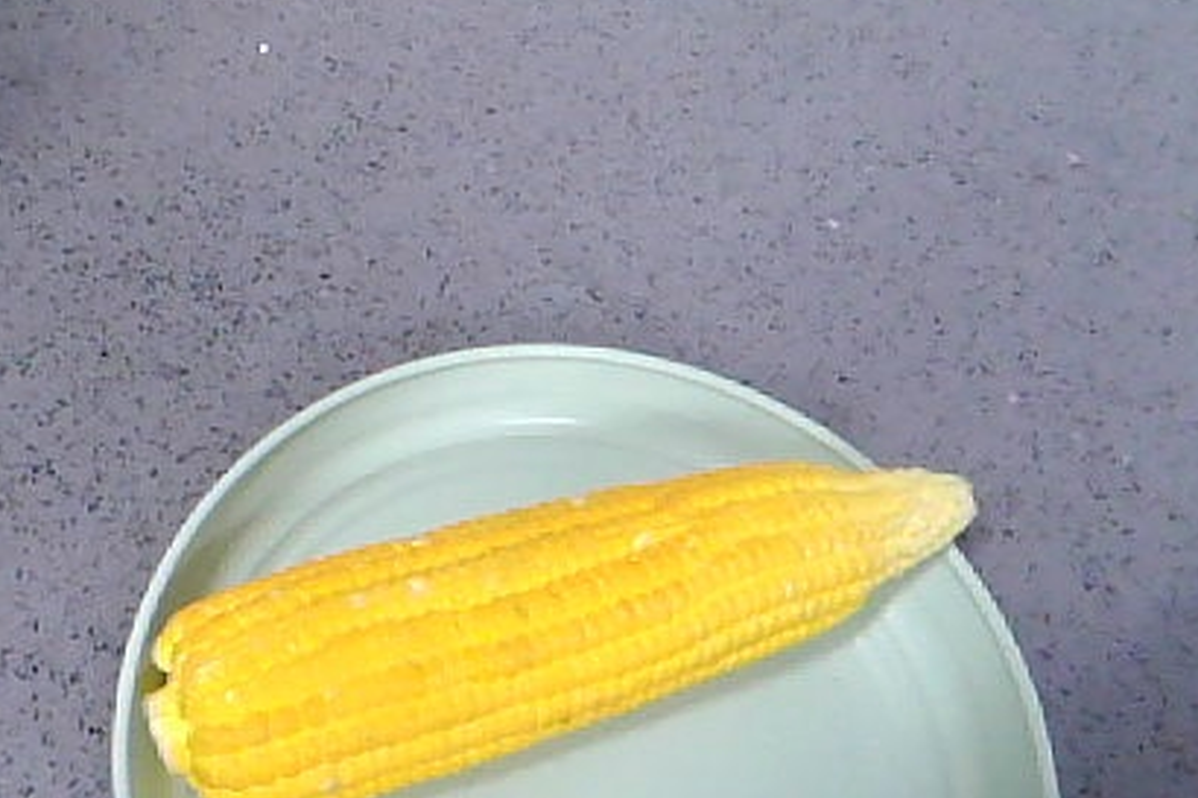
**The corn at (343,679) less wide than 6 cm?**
yes

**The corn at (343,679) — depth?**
27.2 cm

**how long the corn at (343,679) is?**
17.8 cm

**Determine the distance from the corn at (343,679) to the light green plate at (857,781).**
11.9 cm

